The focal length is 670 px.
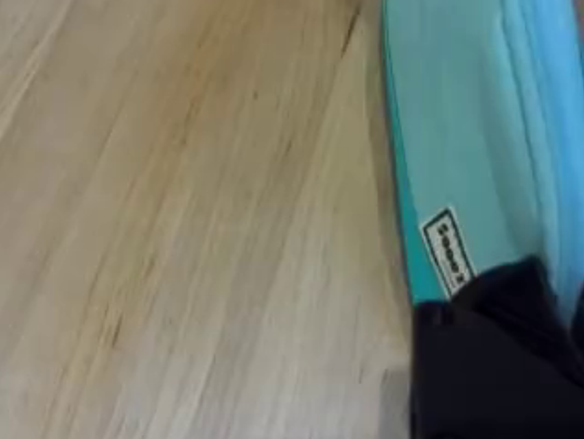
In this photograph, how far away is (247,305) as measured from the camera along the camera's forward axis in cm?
27.9

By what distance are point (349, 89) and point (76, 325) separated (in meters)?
0.154

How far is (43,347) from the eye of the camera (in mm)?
284

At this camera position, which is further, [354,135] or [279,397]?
[354,135]

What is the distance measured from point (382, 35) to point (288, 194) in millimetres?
94

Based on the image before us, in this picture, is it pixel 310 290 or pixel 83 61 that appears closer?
pixel 310 290

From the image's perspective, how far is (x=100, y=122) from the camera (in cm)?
32.3

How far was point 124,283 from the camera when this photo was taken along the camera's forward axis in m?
0.290

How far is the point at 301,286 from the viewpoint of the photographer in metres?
0.279

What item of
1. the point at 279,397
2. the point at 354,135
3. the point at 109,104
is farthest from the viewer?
the point at 109,104

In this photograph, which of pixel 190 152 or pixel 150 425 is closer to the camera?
pixel 150 425

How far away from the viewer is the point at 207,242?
0.960ft

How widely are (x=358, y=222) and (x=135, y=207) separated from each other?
9.6 centimetres

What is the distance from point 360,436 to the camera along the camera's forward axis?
0.827ft

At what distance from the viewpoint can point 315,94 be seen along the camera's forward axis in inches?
12.42

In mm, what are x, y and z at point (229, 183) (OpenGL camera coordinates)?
(-26, 16, -302)

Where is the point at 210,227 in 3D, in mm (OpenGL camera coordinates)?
(-33, -3, -295)

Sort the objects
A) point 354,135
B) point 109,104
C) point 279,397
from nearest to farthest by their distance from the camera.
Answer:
1. point 279,397
2. point 354,135
3. point 109,104

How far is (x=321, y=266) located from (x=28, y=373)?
120mm

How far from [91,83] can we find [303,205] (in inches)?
4.68

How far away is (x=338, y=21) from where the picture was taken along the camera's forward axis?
33.1 centimetres

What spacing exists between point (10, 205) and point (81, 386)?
0.290 ft

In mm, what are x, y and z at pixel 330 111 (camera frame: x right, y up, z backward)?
(18, 50, -311)
